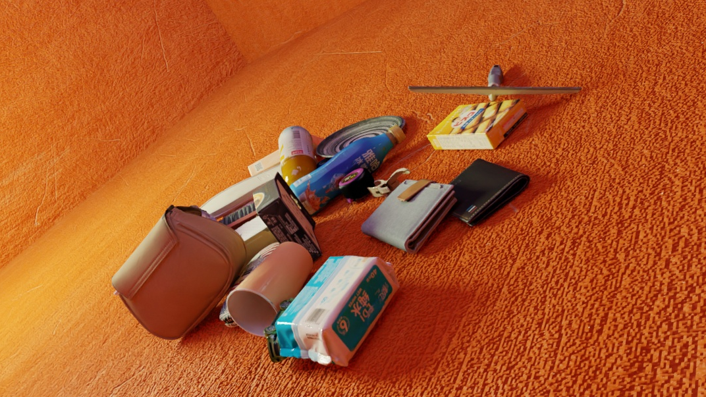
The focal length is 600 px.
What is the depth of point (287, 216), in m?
0.896
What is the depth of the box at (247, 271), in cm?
88.6
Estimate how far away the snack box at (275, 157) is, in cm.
129.6
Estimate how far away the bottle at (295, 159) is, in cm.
114.6
